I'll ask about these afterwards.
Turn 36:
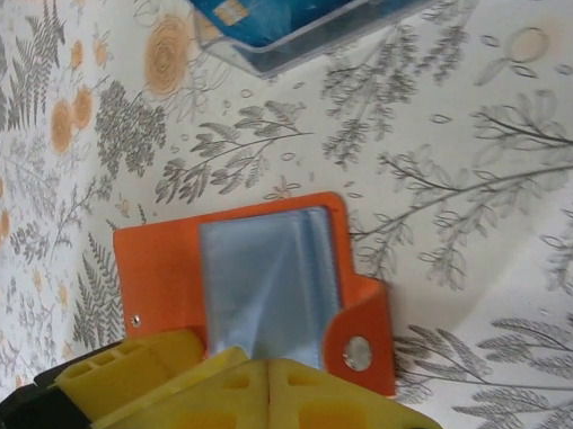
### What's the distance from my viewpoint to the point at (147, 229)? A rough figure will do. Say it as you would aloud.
Two hundred thirty-six millimetres.

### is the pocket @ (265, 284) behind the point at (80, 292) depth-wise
No.

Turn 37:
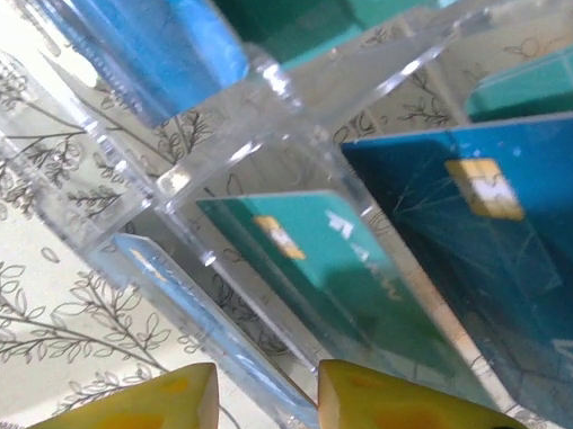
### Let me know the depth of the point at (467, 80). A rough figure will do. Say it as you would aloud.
One hundred thirty-five millimetres.

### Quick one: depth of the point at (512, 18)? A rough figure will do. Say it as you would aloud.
One hundred thirty-three millimetres.

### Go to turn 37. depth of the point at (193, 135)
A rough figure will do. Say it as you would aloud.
One hundred twenty-two millimetres.

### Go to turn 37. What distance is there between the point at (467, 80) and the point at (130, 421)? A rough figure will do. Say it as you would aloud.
One hundred twenty-seven millimetres.

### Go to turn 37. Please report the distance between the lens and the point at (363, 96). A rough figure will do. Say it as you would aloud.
One hundred twenty-eight millimetres.

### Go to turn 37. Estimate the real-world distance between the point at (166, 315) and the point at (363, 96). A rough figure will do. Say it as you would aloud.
Eighty-nine millimetres.

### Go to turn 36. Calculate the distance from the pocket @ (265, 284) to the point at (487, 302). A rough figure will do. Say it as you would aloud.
Seventy-nine millimetres.

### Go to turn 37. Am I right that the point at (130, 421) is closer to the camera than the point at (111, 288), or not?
Yes.

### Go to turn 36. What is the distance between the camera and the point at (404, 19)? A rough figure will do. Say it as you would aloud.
One hundred forty millimetres.

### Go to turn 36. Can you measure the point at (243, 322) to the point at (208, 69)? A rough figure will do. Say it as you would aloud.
One hundred seventeen millimetres.

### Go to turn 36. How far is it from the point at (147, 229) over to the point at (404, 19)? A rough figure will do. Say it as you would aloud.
One hundred sixty-four millimetres.

